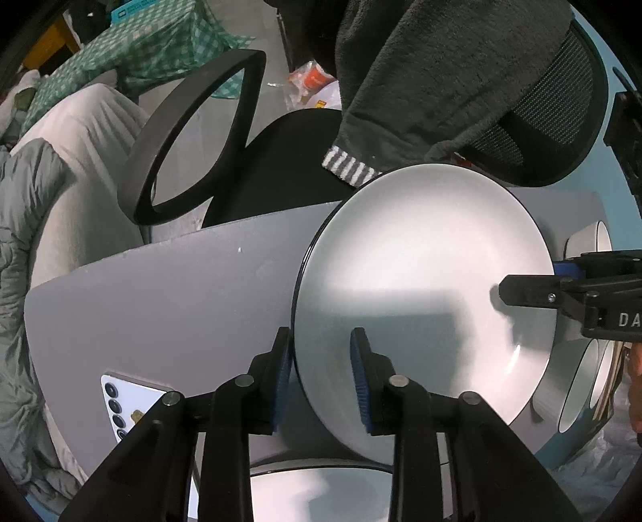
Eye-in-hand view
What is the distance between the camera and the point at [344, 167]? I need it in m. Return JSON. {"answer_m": 0.360}
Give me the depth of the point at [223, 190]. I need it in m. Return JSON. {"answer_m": 0.346}
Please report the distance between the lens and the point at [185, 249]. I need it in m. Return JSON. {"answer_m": 0.135}
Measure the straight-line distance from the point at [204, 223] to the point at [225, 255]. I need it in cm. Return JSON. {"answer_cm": 25.3}
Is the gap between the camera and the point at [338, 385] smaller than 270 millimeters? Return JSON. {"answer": true}
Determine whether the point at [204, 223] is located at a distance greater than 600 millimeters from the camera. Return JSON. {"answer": false}
